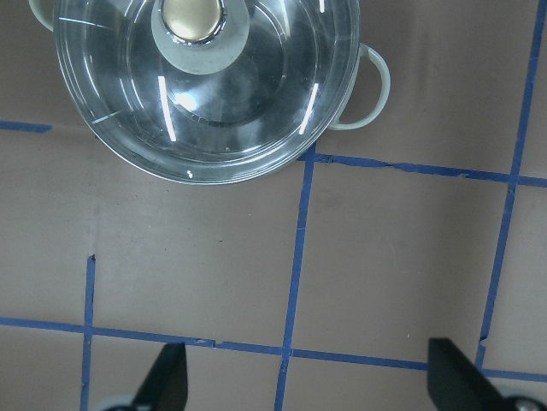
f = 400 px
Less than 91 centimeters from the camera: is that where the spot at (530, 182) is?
yes

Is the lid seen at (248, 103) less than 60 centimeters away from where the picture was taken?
yes

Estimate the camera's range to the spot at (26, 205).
46.6 centimeters

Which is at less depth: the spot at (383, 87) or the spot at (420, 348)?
the spot at (383, 87)

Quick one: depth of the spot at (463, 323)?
47.8 centimeters

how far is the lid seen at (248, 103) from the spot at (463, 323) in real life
36.4 centimeters

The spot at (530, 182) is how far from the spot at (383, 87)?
24.9 centimeters

